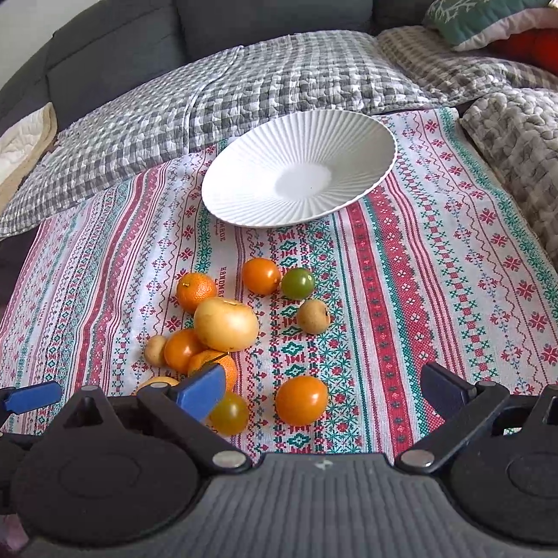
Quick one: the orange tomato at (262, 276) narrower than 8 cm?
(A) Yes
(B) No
(A)
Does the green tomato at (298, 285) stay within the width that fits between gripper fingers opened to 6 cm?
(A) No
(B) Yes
(B)
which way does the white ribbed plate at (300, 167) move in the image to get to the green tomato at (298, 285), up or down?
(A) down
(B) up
(A)
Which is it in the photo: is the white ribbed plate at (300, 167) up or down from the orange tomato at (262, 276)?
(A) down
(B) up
(B)
